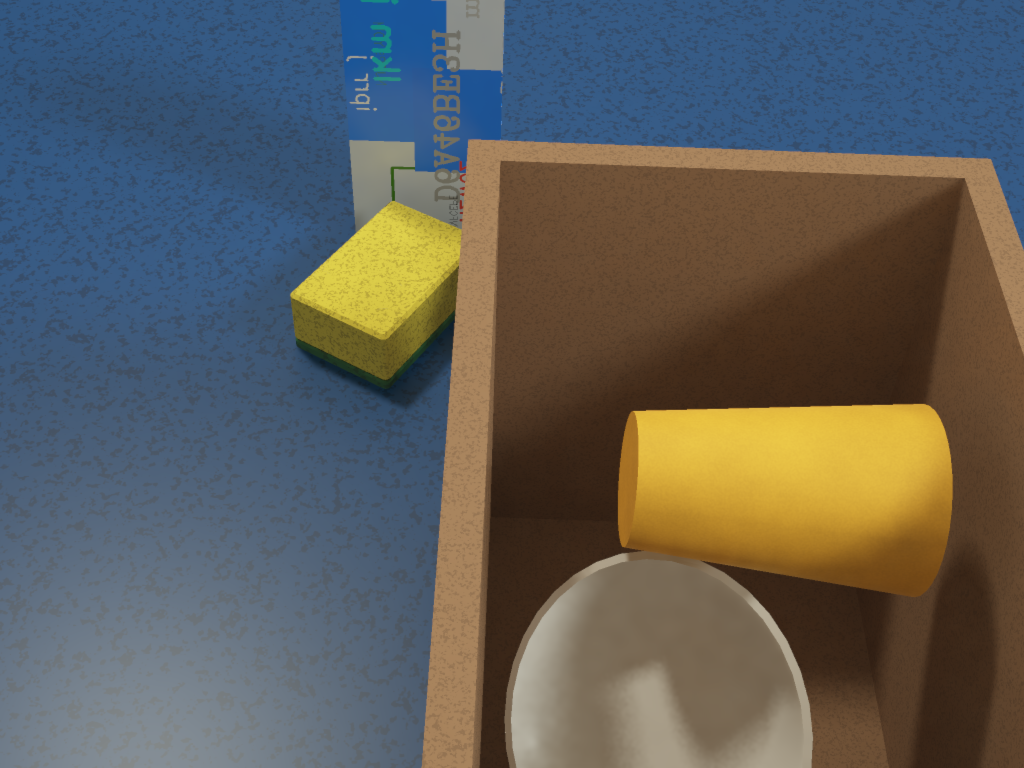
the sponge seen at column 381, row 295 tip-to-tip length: 103 millimeters
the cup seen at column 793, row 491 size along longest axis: 111 millimeters
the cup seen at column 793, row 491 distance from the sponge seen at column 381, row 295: 330 millimeters
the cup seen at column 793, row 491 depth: 445 millimeters
